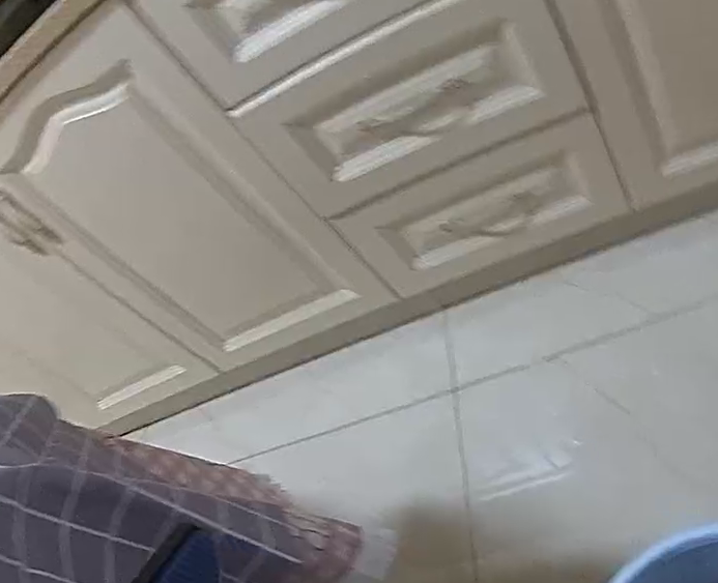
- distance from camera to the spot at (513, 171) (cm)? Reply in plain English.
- The distance between the camera and the spot at (513, 171) comes out to 85.7 cm.
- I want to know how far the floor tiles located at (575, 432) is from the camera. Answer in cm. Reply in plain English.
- The distance from the camera to the floor tiles located at (575, 432) is 85.9 cm.
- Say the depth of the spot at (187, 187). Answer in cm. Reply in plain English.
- The z-distance from the camera to the spot at (187, 187) is 87.8 cm.
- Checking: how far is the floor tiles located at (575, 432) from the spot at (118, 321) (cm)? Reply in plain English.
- The distance from the floor tiles located at (575, 432) to the spot at (118, 321) is 80.4 cm.
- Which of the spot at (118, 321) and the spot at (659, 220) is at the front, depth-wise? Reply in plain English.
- Of the spot at (659, 220) and the spot at (118, 321), the one nearer the lens is the spot at (659, 220).
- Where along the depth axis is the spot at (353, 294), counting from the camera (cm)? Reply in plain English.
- Looking through the camera, the spot at (353, 294) is about 106.4 cm away.
